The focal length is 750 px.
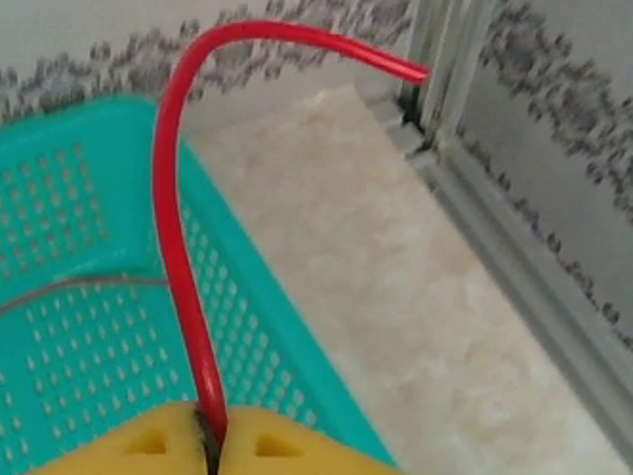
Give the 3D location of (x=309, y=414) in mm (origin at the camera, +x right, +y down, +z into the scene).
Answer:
(-4, 77, 342)

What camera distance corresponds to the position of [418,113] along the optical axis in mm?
602

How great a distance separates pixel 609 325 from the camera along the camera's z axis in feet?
1.718

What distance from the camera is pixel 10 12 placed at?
398mm

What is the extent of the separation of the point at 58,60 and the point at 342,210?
0.212 metres

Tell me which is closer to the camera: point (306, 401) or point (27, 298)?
point (306, 401)

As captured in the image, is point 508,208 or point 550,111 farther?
point 508,208

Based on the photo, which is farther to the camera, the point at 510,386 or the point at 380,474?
the point at 510,386

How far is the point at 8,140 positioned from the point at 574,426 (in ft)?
1.151

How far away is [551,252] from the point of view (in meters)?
0.552

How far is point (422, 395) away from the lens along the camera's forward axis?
447 millimetres

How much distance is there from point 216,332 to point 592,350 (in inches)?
9.59

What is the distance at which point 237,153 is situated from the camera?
538 mm

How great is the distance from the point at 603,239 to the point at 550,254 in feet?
0.152

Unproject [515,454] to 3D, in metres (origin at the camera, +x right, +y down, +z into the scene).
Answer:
(0.105, 0.115, 0.433)

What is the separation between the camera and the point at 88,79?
18.17 inches

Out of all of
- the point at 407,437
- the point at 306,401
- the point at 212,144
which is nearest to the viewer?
the point at 306,401

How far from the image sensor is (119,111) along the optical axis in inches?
16.24

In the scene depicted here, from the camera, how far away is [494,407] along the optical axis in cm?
44.7

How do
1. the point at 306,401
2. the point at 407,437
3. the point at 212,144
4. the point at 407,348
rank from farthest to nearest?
the point at 212,144
the point at 407,348
the point at 407,437
the point at 306,401

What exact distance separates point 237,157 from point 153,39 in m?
0.112

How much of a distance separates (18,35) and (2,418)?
0.720ft

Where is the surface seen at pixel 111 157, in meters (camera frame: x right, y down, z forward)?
(-0.121, -0.047, 0.430)
